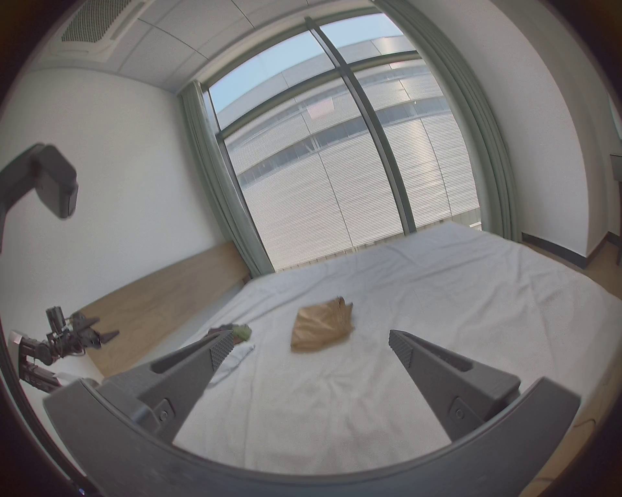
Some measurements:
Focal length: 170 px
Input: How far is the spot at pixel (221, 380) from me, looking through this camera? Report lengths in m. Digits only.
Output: 0.487
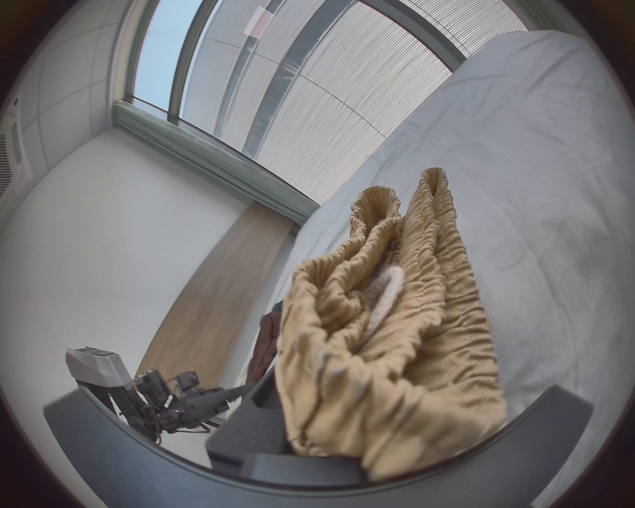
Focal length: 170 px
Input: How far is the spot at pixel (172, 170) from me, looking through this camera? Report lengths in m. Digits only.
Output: 1.134
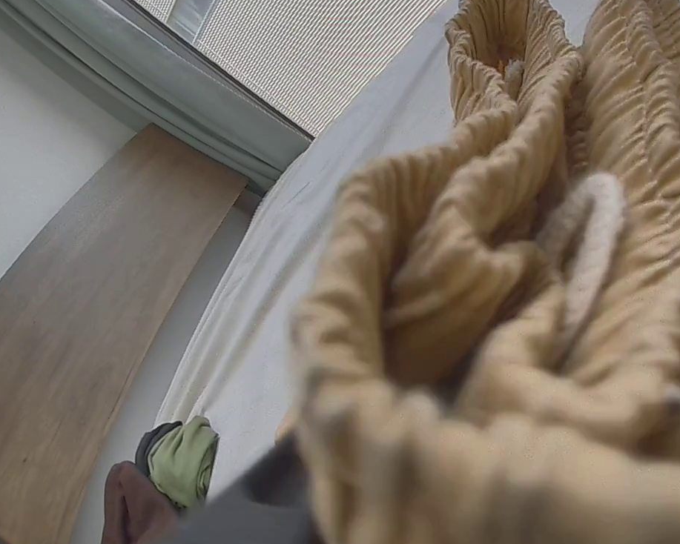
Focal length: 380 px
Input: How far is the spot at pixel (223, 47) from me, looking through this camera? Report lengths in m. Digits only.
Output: 1.058
